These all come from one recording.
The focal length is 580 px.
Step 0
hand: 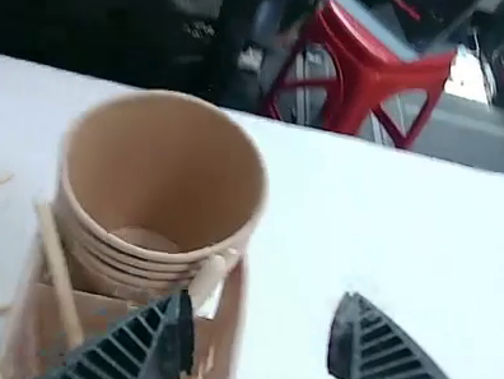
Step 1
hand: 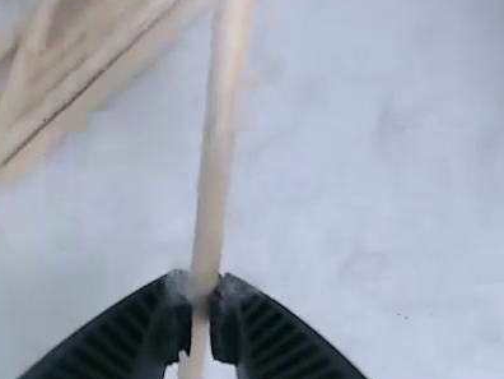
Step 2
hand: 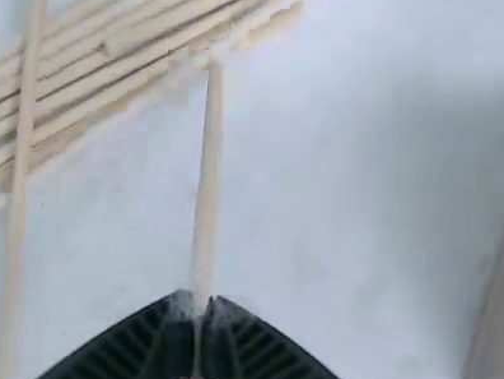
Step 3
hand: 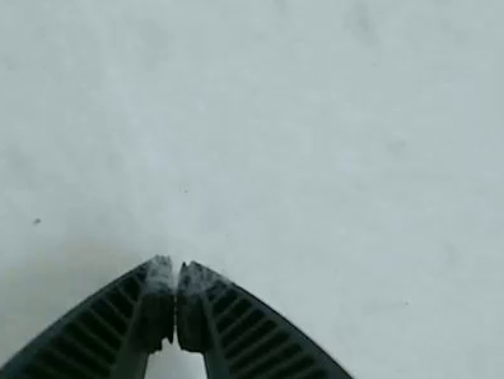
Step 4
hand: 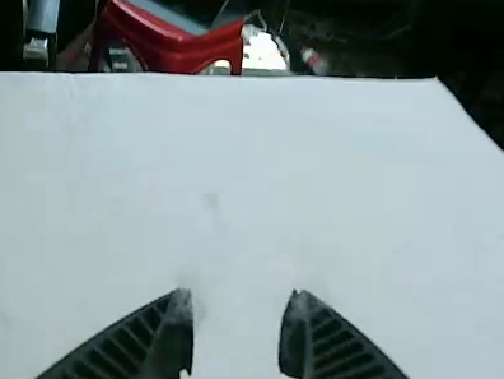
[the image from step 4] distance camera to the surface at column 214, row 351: 31 centimeters
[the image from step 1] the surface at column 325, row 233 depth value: 20 centimeters
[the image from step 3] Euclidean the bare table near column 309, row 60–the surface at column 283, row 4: 2 centimeters
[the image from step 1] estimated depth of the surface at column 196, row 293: 14 centimeters
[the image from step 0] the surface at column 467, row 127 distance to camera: 185 centimeters
